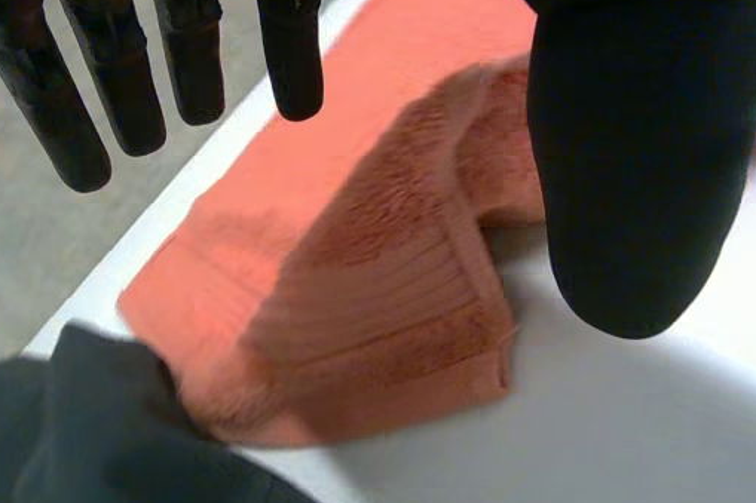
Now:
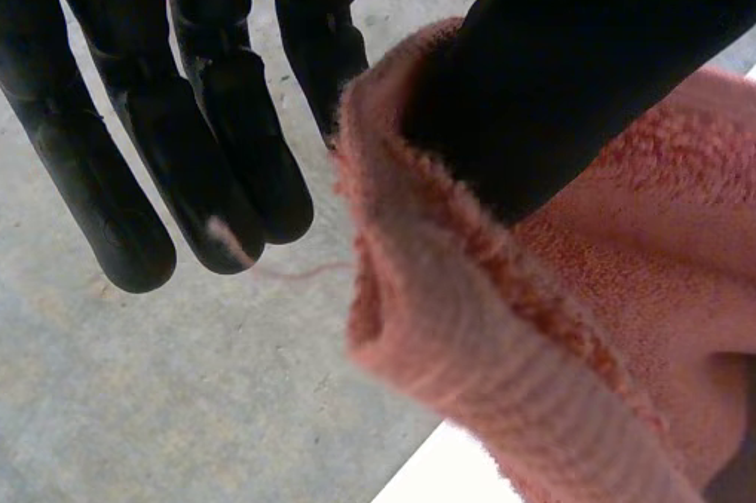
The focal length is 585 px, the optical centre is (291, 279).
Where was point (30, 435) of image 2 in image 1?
out of view
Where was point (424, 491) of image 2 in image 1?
[214, 156]
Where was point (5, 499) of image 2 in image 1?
out of view
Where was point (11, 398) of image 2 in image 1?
out of view
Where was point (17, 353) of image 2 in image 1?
out of view
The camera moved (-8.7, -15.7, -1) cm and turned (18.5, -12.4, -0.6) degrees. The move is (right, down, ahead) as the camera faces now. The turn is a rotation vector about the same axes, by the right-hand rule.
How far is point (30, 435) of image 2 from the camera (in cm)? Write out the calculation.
Same point in image 1: out of view, so can't triangulate
Depth by eye ~ 65.0 cm
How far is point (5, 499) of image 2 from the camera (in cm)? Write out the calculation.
Same point in image 1: out of view, so can't triangulate
Depth by eye ~ 64.6 cm
